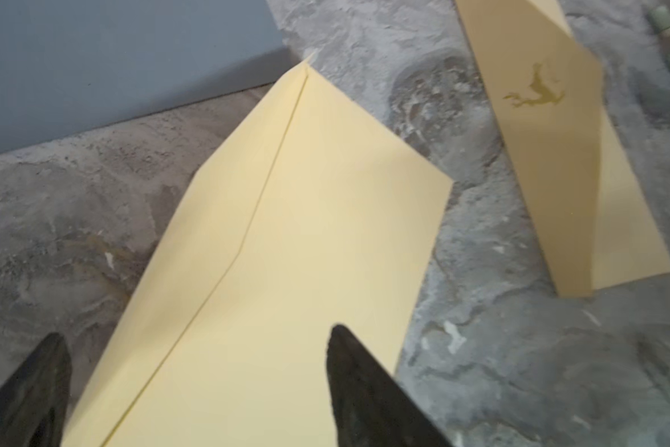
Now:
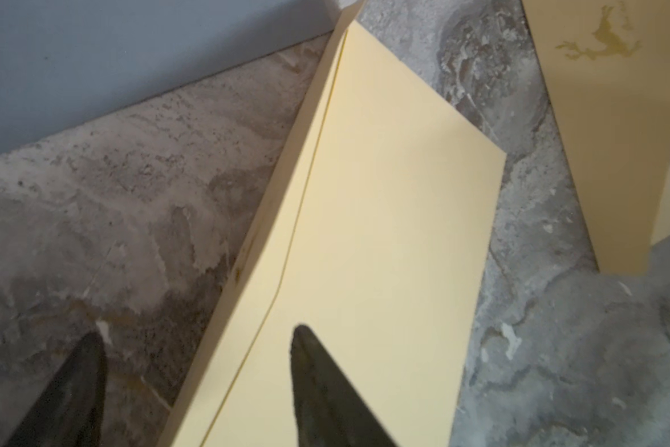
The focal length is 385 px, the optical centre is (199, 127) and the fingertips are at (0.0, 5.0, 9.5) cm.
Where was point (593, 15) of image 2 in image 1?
[528, 71]
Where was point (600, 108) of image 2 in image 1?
[542, 148]
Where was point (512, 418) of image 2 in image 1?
[452, 404]
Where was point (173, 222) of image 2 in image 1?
[162, 195]
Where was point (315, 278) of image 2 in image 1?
[267, 256]
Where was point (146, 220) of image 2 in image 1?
[144, 192]
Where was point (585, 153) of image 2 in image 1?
[535, 188]
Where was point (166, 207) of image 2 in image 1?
[158, 185]
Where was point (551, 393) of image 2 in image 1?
[497, 393]
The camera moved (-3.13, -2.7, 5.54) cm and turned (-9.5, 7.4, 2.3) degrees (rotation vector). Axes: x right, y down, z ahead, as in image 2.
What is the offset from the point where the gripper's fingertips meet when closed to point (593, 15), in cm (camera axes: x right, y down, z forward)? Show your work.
In image 1: (528, 71)
Lens distortion: small
Corrected for the turn = (528, 71) rotated by (9.5, -7.4, -2.3) degrees = (457, 0)
Disparity in x = 457 - 593 = -136 px
Pixels from centre = 457 - 199 = 258 px
Depth = (focal length * move right - pixels from centre * move ahead) / disparity = (385 * (-3.13) - 258 * 5.54) / (-136) = (-1205.05 - 1429.32) / (-136) = -2634.37 / (-136) = 19.4 cm
Right of the camera: about 20.0 cm
Down from the camera: about -5.3 cm
Offset = (right, down, depth) - fingertips = (20.0, -5.3, 19.4) - (0.0, 5.0, 9.5) = (20.0, -10.3, 9.9) cm
If I closed now, would that point be between the fingertips? no
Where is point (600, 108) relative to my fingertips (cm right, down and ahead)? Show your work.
In image 1: (542, 148)
Lens distortion: small
Corrected for the turn = (542, 148) rotated by (9.5, -7.4, -2.3) degrees = (463, 73)
Disparity in x = 463 - 600 = -137 px
Pixels from centre = 463 - 199 = 264 px
Depth = (focal length * move right - pixels from centre * move ahead) / disparity = (385 * (-3.13) - 264 * 5.54) / (-137) = (-1205.05 - 1462.56) / (-137) = -2667.61 / (-137) = 19.5 cm
Right of the camera = (x - centre x) * depth / focal length = (600 - 199) * 19.5 / 385 = 20.3 cm
Down from the camera = (y - centre y) * depth / focal length = (108 - 127) * 19.5 / 385 = -1.0 cm
Offset = (right, down, depth) - fingertips = (20.3, -1.0, 19.5) - (0.0, 5.0, 9.5) = (20.3, -6.0, 10.0) cm
If I closed now, would that point be between the fingertips? no
